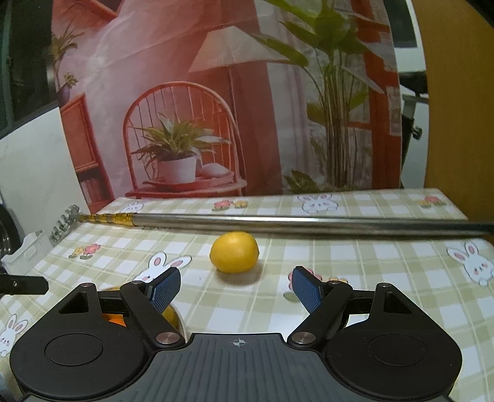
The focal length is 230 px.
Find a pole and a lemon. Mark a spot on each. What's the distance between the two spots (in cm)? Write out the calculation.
Pole: at (278, 222), depth ~ 35.0 cm
Lemon: at (234, 257), depth ~ 27.5 cm
Offset in the image plane ~ 7.8 cm
Depth offset = 35.0 - 27.5 = 7.5 cm
Straight-line distance = sqrt(offset in the image plane**2 + depth offset**2) = sqrt(7.8**2 + 7.5**2) = 10.8 cm
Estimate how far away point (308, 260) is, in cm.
29.5
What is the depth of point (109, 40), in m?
0.537
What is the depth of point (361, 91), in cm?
50.5
